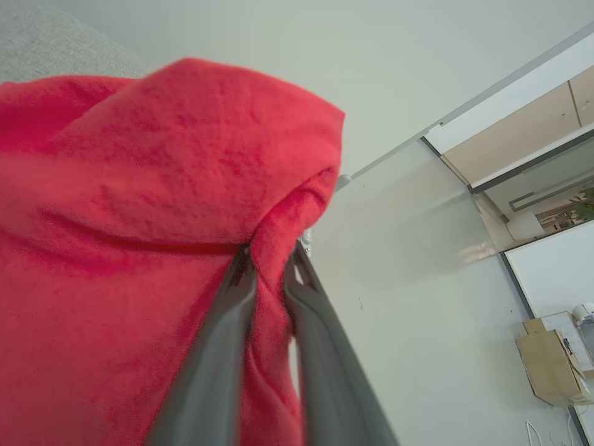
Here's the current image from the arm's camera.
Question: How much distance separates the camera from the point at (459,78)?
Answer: That's 70.1 cm.

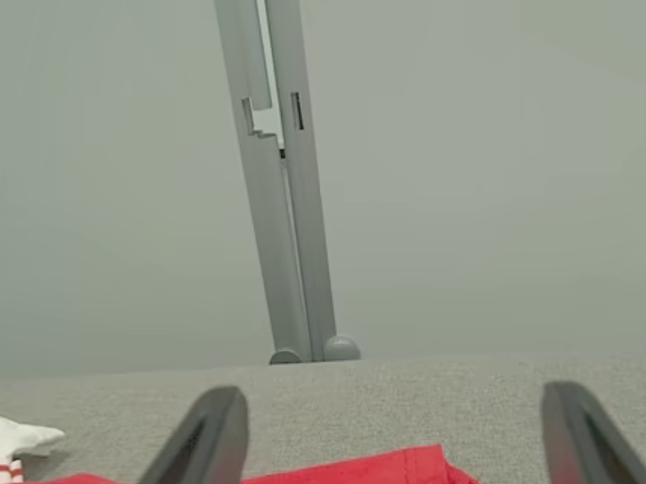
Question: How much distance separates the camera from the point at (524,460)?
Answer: That's 35.0 cm.

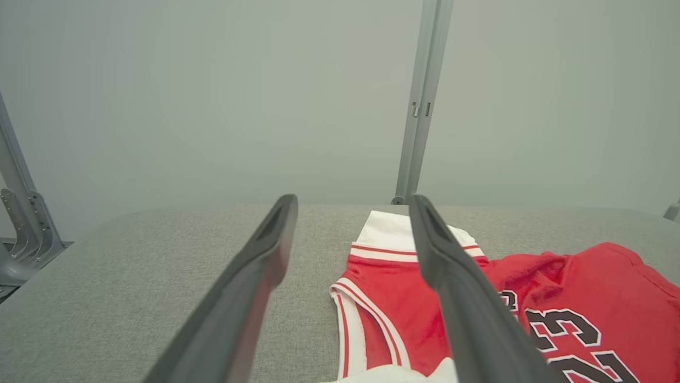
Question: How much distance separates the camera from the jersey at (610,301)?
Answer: That's 28.6 cm.

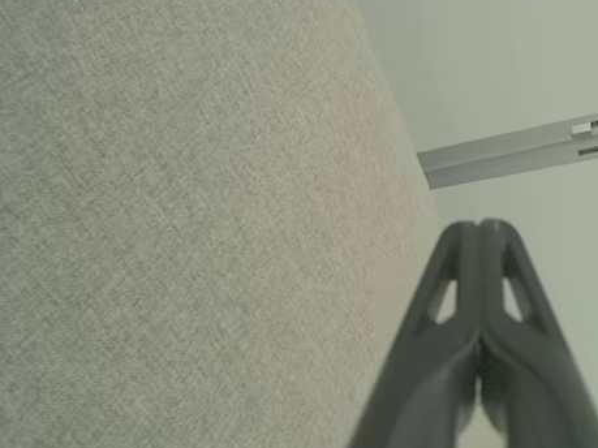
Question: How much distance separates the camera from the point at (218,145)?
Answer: That's 27.5 cm.

